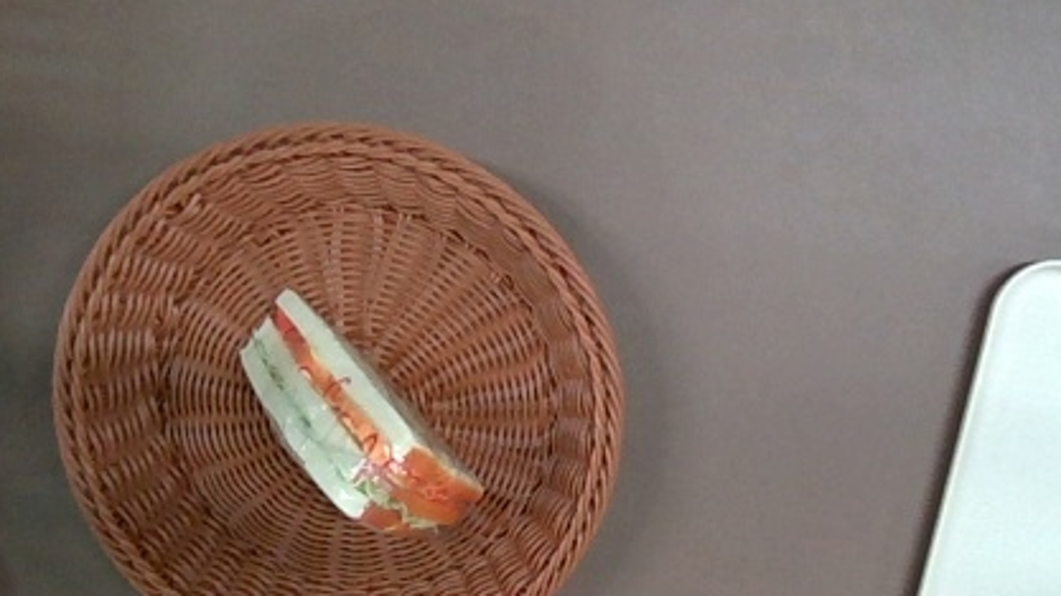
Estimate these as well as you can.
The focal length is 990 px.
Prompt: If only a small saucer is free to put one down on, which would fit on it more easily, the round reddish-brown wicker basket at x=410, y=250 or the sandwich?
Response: the sandwich

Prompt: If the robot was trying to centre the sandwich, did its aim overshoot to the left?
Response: no

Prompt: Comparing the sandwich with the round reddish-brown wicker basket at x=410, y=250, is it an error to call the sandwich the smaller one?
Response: no

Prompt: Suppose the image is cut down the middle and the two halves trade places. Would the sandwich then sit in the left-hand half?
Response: no

